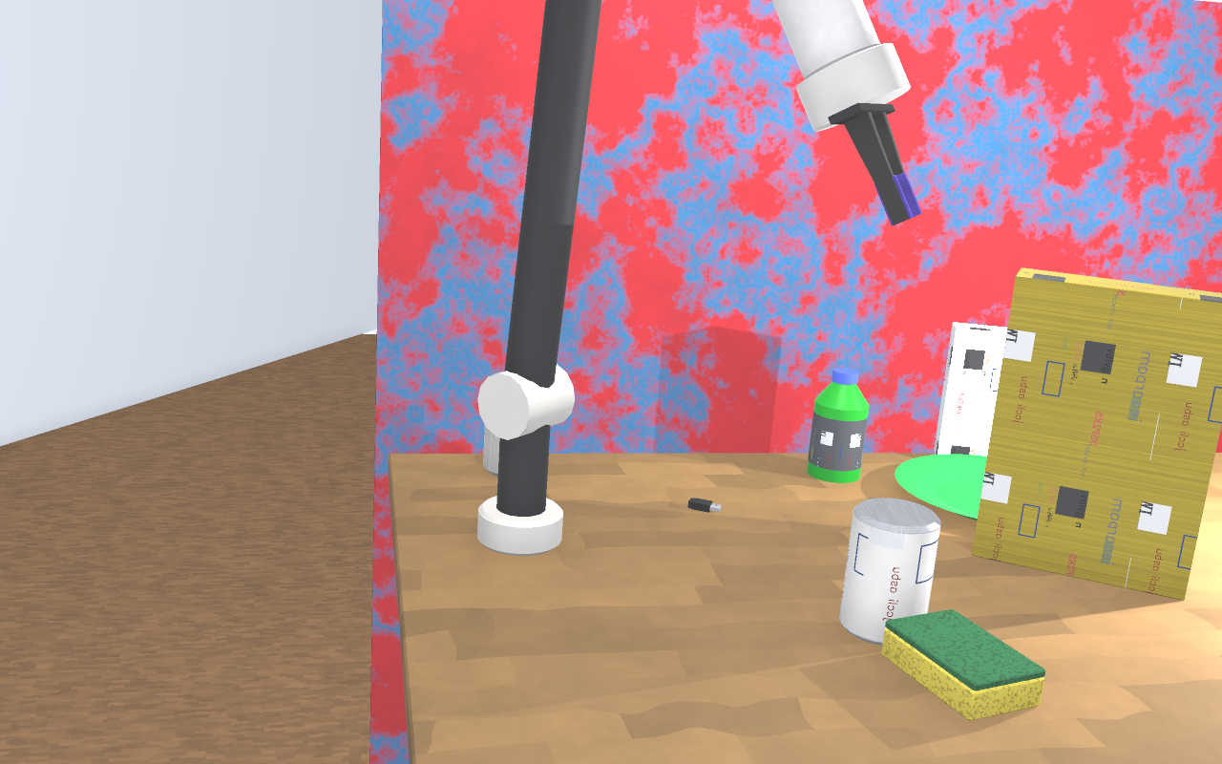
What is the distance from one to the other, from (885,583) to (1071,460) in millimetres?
288

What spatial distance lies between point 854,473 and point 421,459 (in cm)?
50.8

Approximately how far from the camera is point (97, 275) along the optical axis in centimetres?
417.7

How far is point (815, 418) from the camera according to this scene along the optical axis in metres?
1.442

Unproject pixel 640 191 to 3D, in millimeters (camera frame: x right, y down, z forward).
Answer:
(40, -259, 1665)

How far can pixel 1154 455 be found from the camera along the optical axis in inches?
45.76

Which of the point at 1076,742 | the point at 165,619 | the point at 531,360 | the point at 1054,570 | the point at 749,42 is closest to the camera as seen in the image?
the point at 1076,742

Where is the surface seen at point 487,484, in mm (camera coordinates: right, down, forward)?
(-137, 113, 1356)

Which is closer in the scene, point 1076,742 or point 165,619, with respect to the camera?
point 1076,742

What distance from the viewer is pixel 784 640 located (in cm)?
104.6

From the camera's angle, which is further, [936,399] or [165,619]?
[165,619]

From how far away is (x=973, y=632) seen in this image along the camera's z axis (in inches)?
39.83

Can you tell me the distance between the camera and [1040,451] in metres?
1.203

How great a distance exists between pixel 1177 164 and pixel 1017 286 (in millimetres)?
811

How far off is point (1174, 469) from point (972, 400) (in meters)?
0.366

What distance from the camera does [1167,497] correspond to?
1.166 metres

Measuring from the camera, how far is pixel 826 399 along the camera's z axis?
143.0 cm
